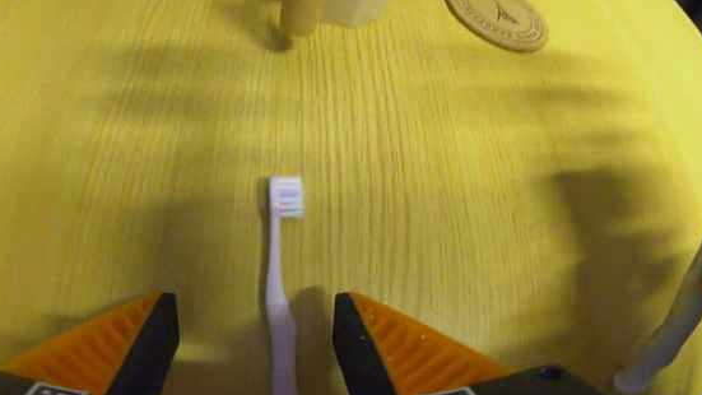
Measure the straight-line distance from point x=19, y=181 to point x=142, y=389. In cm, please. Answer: Approx. 13.7 cm.
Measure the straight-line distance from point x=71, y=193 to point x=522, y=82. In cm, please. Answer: Approx. 28.0 cm.
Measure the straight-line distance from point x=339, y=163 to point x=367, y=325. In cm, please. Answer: Approx. 9.5 cm.
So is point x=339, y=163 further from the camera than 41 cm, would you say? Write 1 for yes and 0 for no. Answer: 0
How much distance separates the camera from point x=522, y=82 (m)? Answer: Approx. 0.254 m.
